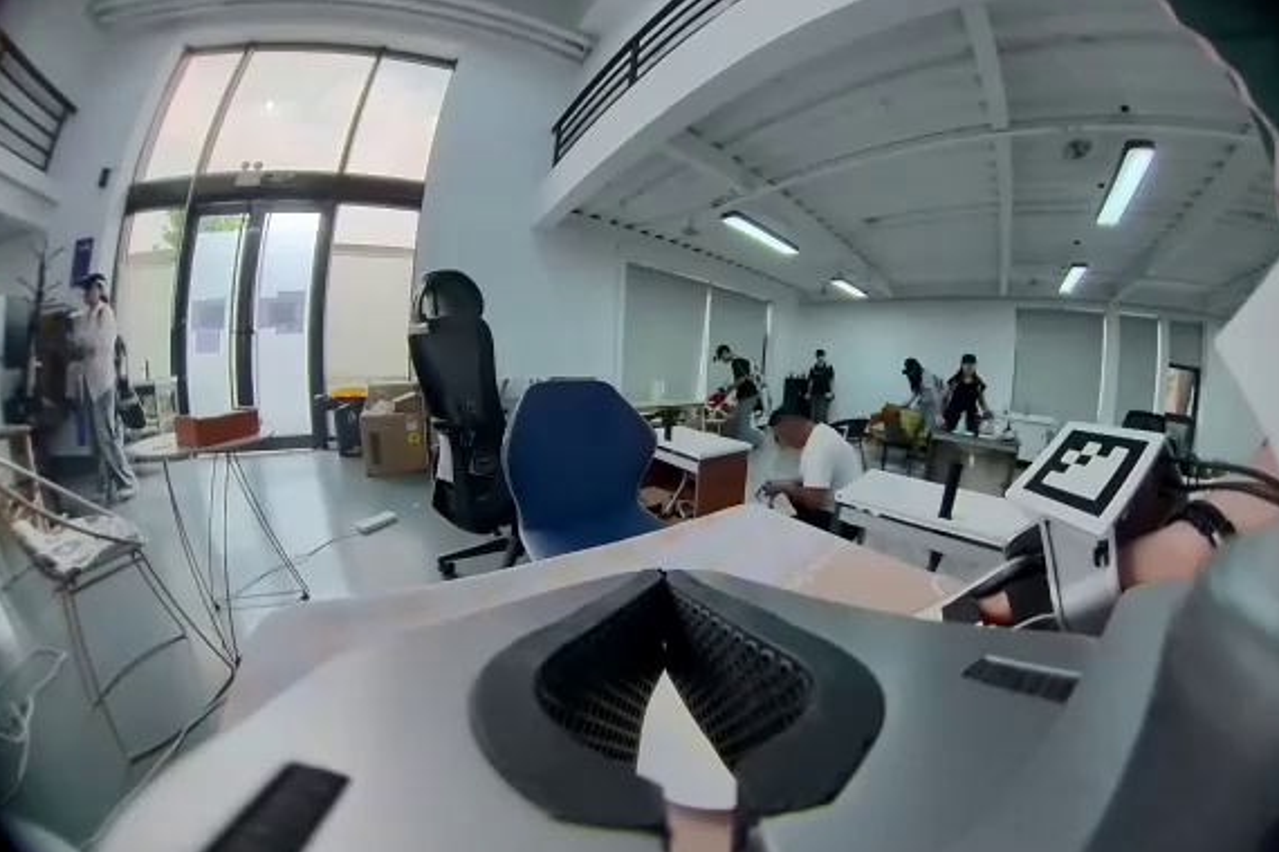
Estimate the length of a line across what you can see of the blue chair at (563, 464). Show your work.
Real size ~ 44.4 cm
Edge pixels: (505, 478), (656, 443)
Apparent size = sqrt((656 - 505)**2 + (478 - 443)**2) = 155 px
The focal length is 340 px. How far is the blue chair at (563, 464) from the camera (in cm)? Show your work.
Depth = focal length * real size / apparent size = 340 * 44.4 / 155 = 97.4 cm
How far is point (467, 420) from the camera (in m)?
1.049
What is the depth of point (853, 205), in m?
2.776
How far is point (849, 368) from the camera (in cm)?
523.0
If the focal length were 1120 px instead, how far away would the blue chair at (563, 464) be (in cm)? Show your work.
Depth = focal length * real size / apparent size = 1120 * 44.4 / 155 = 320.8 cm
